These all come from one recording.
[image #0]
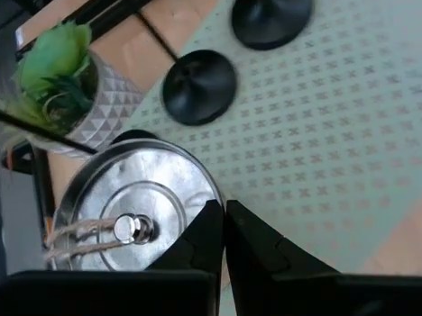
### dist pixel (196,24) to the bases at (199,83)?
26.1 centimeters

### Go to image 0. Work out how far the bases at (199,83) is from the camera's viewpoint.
23.1 centimeters

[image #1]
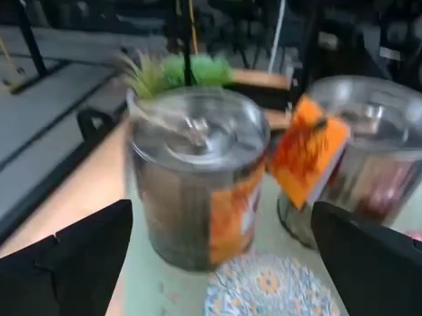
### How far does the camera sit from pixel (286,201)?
21.3 centimeters

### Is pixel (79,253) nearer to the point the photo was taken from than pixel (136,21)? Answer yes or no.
yes

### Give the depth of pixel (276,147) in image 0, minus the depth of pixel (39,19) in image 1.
-328.3 centimeters

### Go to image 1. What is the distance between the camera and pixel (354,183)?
15.8 centimeters

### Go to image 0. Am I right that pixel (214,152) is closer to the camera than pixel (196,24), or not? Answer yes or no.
yes

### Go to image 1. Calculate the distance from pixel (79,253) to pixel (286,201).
16.9 centimeters

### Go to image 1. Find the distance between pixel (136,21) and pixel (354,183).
277.2 centimeters

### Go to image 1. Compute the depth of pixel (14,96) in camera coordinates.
238.3 centimeters

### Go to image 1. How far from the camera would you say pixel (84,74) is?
273.5 centimeters

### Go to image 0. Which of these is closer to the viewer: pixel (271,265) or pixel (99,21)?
pixel (271,265)

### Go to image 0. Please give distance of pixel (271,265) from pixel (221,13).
25.5 centimeters

